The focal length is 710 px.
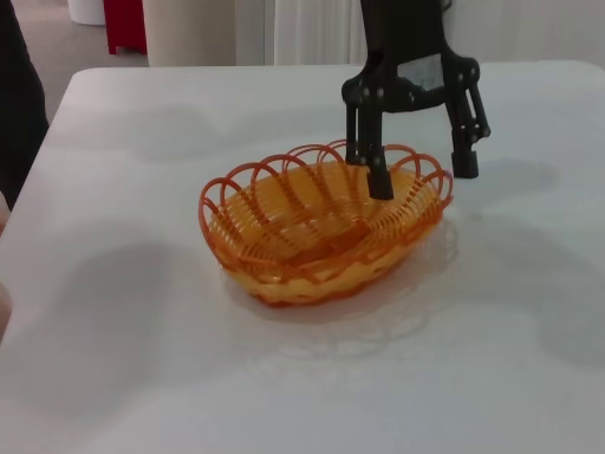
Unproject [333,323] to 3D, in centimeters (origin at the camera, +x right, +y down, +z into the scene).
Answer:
(1.8, 5.4, 40.1)

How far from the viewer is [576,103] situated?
2.372ft

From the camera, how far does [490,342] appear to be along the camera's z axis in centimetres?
38.9

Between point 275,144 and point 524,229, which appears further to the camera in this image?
point 275,144

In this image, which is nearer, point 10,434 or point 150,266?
point 10,434

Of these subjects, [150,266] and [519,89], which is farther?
[519,89]

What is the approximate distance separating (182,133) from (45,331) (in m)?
0.284

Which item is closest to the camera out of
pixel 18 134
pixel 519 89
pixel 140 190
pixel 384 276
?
pixel 384 276

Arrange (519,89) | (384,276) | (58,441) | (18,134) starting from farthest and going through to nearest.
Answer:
(18,134) > (519,89) > (384,276) > (58,441)

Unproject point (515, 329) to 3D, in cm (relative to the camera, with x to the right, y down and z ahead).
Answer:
(11.9, 5.7, 39.8)

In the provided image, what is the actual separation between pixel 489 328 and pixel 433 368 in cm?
5.1

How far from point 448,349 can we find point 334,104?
379mm

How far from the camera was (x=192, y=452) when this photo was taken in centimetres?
32.0

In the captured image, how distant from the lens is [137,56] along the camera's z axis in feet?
8.955

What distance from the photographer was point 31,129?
124.1cm

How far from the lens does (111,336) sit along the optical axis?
0.389m

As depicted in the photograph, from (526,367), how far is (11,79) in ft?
3.451

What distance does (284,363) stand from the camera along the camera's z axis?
37.1cm

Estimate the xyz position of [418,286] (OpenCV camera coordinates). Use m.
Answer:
(0.071, 0.036, 0.433)

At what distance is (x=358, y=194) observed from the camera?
0.494 metres

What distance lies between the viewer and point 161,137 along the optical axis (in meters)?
0.627

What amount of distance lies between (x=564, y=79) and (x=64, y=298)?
60.0 cm

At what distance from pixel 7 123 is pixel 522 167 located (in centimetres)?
92.6
